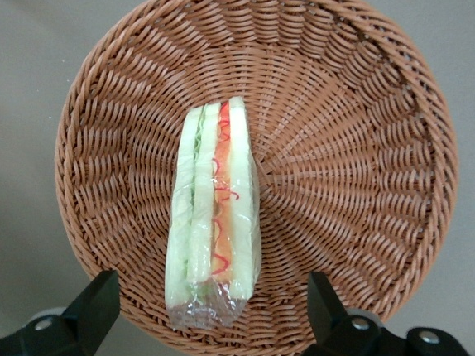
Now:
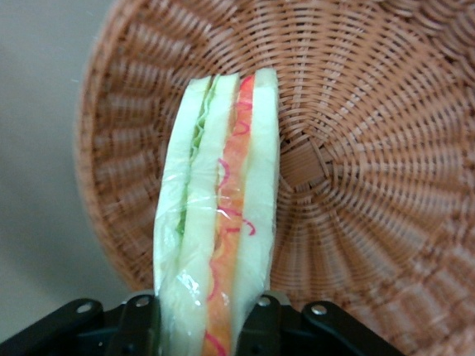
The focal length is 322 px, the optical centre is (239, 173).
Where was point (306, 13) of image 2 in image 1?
[242, 58]
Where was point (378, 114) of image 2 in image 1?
[304, 132]
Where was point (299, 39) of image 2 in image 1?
[238, 77]
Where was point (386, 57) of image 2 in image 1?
[305, 89]
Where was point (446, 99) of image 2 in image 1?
[353, 119]
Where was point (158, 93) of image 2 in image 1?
[125, 124]
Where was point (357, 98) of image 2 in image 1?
[286, 120]
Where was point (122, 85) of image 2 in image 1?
[94, 119]
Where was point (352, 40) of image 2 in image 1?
[278, 77]
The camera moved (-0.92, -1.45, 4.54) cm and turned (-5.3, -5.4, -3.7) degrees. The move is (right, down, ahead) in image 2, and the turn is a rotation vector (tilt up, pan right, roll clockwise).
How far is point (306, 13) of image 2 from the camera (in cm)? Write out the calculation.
In image 1: (242, 58)
Lens distortion: small
With the camera's turn undone = (242, 58) rotated by (5.3, 5.4, 3.7) degrees = (282, 24)
Parallax in x = 282 - 306 = -24 px
Pixels from centre = 282 - 239 = 43 px
Depth = (focal length * move right - pixels from centre * move ahead) / parallax = (322 * (-0.92) - 43 * 4.54) / (-24) = (-296.24 - 195.22) / (-24) = -491.46 / (-24) = 20.5 cm
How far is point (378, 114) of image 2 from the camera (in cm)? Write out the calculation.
In image 1: (304, 132)
Lens distortion: small
With the camera's turn undone = (304, 132) rotated by (5.3, 5.4, 3.7) degrees = (341, 105)
Parallax in x = 341 - 378 = -37 px
Pixels from centre = 341 - 239 = 102 px
Depth = (focal length * move right - pixels from centre * move ahead) / parallax = (322 * (-0.92) - 102 * 4.54) / (-37) = (-296.24 - 463.08) / (-37) = -759.32 / (-37) = 20.5 cm
